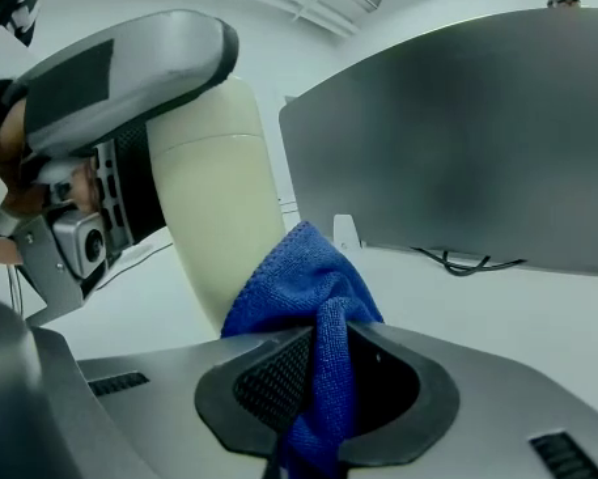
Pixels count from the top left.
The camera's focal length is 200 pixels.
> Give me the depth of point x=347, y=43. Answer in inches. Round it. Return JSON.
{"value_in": 77}
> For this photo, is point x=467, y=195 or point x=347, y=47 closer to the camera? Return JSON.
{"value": "point x=467, y=195"}
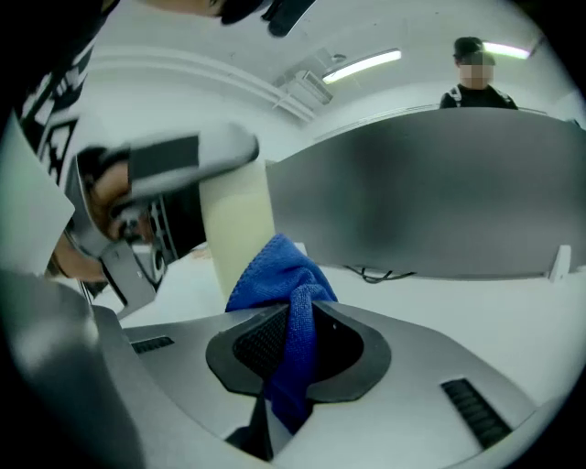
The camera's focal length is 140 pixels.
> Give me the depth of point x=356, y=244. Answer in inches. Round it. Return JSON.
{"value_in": 10}
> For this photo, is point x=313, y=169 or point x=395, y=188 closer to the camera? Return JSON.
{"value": "point x=395, y=188"}
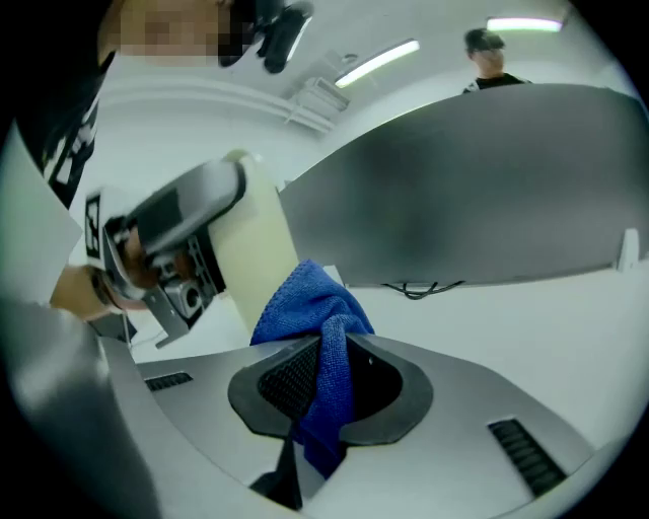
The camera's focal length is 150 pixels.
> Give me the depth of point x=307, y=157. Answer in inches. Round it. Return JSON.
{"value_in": 95}
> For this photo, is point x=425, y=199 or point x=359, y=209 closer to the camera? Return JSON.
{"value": "point x=425, y=199"}
